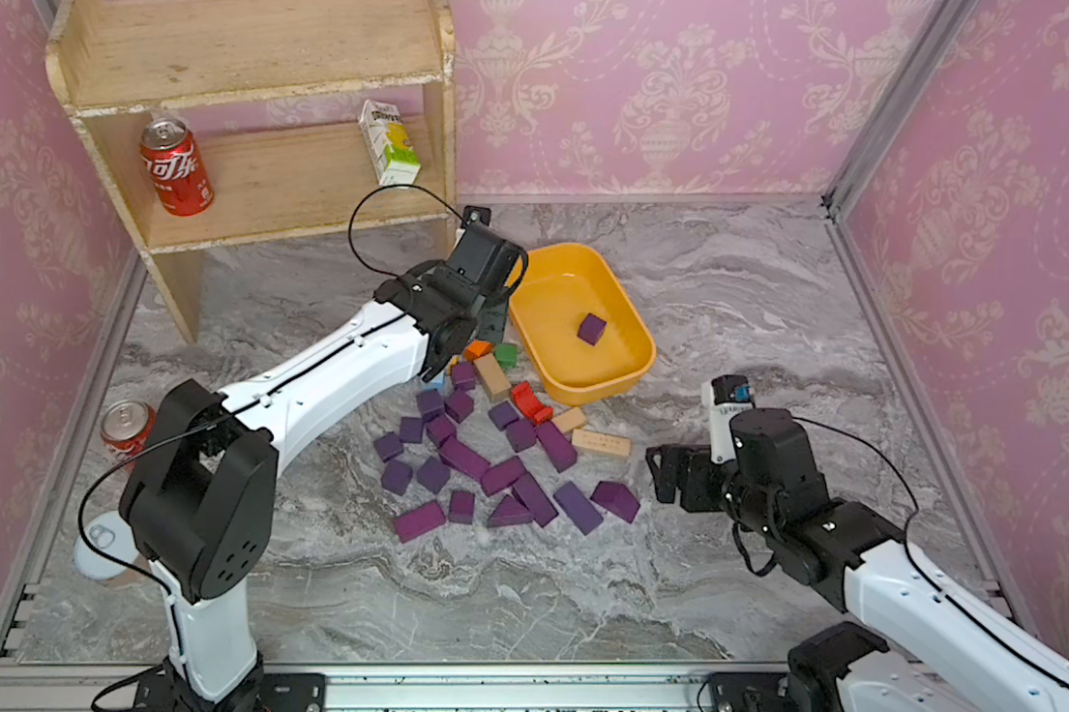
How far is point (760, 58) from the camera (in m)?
1.049
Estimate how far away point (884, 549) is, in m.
0.584
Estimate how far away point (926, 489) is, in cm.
90.9
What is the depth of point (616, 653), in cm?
79.2
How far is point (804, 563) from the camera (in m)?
0.606
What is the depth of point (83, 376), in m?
1.073
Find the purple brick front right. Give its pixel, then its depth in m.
(583, 514), 0.887 m
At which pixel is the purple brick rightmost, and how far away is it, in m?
(616, 498), 0.880 m
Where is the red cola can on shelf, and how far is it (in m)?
(173, 160), 0.839 m
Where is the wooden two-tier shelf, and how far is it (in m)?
(219, 117), 1.145 m
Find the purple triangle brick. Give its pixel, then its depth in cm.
(509, 512), 87.1 cm
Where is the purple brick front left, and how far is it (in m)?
(408, 524), 0.881 m
